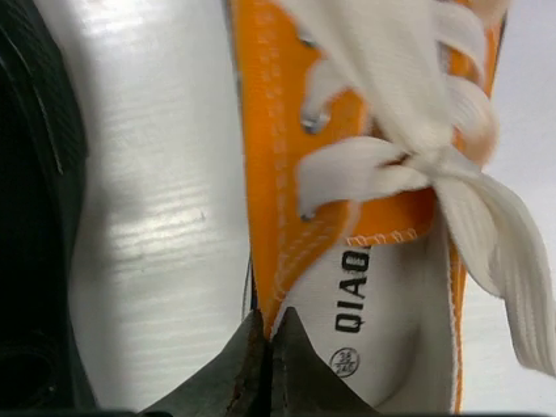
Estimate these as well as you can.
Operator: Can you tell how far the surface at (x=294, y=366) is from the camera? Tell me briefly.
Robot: The estimated depth of the surface at (x=294, y=366) from the camera is 9.6 cm.
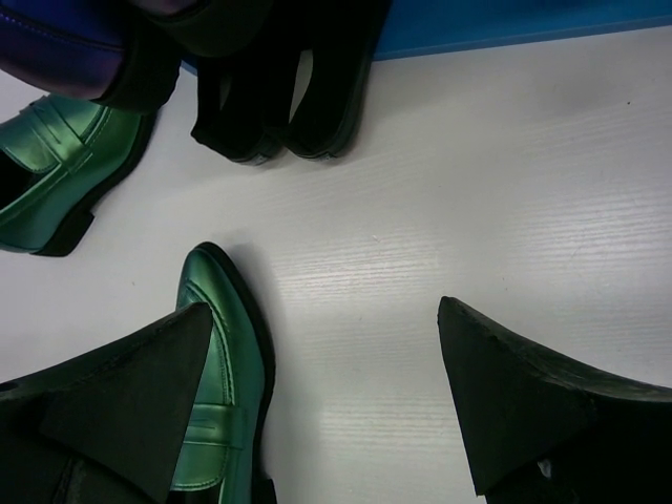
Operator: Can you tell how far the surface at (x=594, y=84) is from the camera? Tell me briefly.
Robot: The estimated depth of the surface at (x=594, y=84) from the camera is 28.7 cm.
